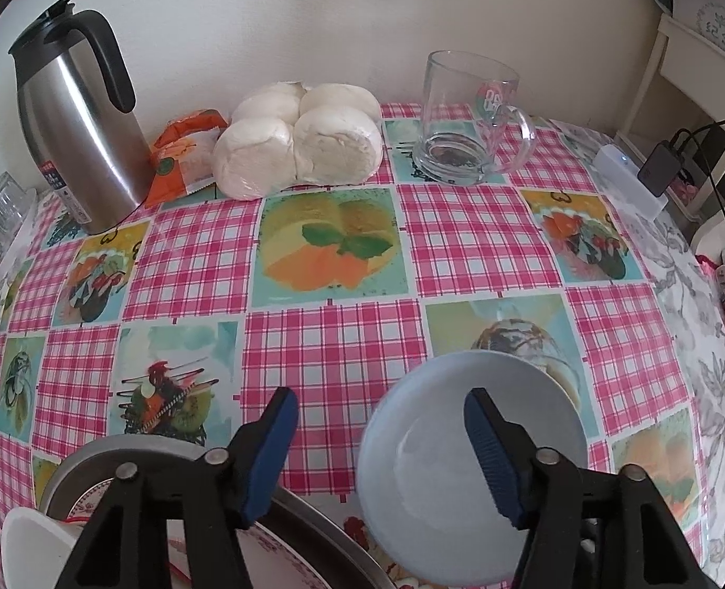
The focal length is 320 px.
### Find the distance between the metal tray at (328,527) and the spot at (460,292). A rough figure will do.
About 0.17m, straight-line.

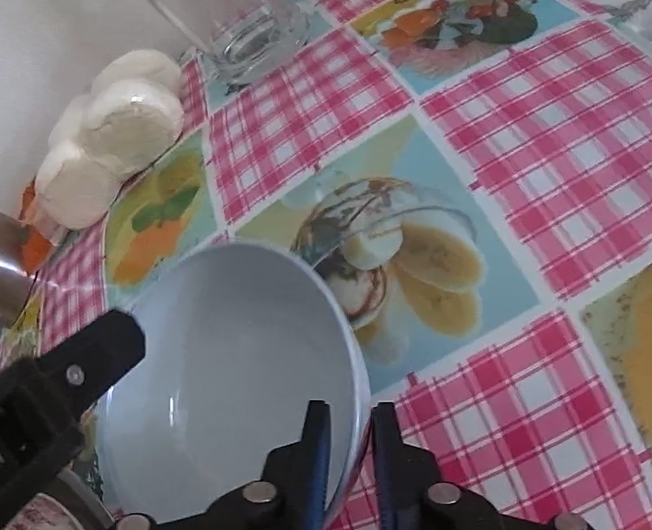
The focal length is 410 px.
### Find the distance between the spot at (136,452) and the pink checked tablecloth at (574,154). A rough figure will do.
About 0.22m, straight-line.

